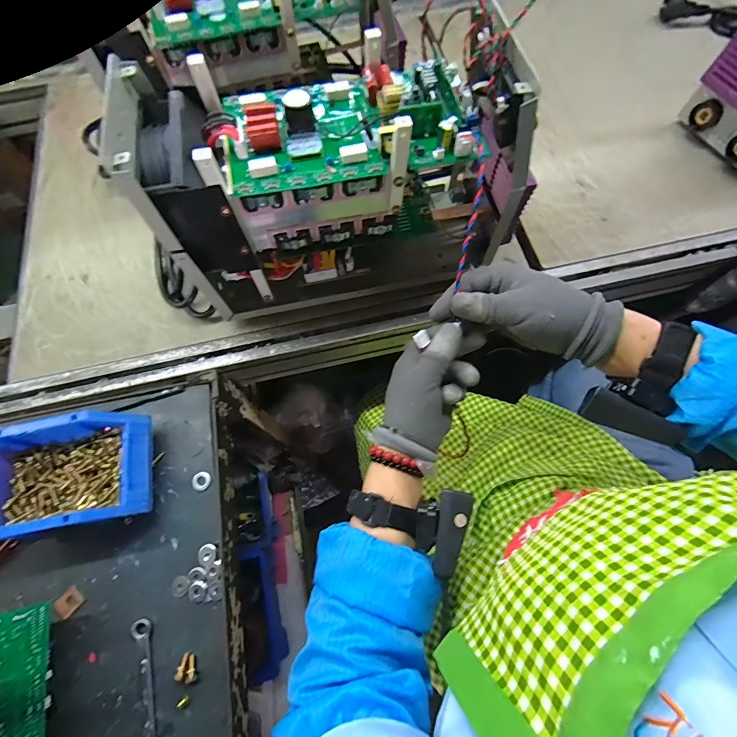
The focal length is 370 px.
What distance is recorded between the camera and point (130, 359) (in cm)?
48.2

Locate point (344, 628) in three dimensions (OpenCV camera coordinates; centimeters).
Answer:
(-1.8, 19.9, 28.2)

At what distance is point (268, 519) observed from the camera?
70.4 cm

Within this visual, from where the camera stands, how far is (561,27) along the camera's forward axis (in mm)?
659

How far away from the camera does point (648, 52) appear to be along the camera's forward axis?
0.63 meters

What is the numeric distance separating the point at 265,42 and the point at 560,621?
1.954 ft

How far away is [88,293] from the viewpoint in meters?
0.52

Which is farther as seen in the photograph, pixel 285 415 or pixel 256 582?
pixel 285 415

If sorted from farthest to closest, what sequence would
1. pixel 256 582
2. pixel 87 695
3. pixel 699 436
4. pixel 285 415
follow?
pixel 285 415
pixel 256 582
pixel 87 695
pixel 699 436

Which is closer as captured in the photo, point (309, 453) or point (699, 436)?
point (699, 436)

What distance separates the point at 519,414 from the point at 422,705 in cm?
40.8

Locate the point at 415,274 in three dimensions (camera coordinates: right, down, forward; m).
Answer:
(0.062, -0.125, 0.492)

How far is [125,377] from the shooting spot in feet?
1.56

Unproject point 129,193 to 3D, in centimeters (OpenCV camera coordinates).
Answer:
(-19.1, -14.0, 29.4)

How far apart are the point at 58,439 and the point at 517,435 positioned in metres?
0.56

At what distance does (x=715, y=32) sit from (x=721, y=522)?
0.90 meters

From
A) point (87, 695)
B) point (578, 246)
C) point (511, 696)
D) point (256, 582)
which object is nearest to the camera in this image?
point (511, 696)

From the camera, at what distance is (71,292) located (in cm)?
51.8

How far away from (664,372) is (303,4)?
524mm

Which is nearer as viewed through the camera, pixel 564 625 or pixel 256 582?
pixel 564 625

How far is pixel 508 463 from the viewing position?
50.7cm

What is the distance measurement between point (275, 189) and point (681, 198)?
57.3 centimetres

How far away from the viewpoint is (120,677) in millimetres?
357
